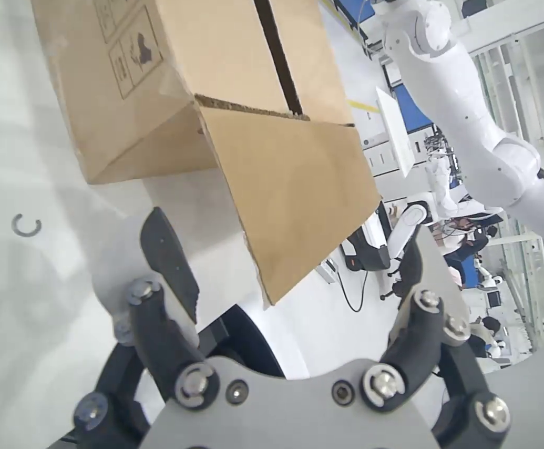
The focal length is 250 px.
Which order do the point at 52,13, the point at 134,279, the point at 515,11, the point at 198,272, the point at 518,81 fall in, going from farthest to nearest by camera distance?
the point at 518,81 → the point at 515,11 → the point at 198,272 → the point at 52,13 → the point at 134,279

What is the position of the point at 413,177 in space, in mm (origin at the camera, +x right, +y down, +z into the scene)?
(1491, -491, 2524)

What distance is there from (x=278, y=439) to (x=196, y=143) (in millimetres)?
205

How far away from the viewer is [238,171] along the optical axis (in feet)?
0.499

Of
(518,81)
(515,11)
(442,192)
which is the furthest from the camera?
(518,81)

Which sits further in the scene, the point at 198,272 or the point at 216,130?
the point at 198,272

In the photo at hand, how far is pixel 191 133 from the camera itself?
18.2 centimetres

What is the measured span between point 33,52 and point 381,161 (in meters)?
3.132

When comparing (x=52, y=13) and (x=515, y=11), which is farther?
(x=515, y=11)

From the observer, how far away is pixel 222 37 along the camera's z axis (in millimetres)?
165

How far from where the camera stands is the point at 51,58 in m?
0.212

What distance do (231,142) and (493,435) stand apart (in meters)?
0.164

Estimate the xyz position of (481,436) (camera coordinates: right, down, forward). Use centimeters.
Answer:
(5.4, 5.5, 5.7)

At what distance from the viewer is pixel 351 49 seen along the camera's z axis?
406.5cm

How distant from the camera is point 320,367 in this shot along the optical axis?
5.266ft

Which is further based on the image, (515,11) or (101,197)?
(515,11)

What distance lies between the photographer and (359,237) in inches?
73.41

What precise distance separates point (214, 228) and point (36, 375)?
0.677 ft

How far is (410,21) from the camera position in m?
0.357

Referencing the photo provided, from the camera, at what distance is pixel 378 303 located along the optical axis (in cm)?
248.7

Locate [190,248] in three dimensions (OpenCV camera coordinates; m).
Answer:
(-0.094, 0.028, 0.299)

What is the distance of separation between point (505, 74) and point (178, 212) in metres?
8.558

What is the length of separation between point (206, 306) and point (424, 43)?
20.10 inches
